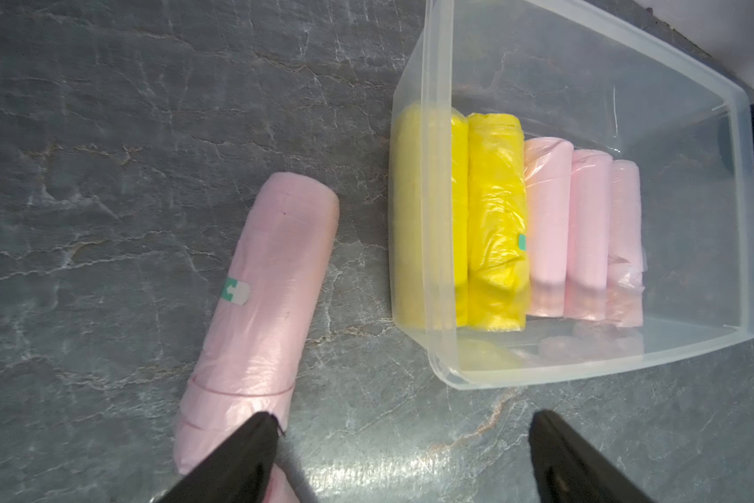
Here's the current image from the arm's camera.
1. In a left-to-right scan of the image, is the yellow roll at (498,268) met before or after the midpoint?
after
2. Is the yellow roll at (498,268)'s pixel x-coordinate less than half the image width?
no
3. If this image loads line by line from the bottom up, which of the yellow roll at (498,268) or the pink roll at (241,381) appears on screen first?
the pink roll
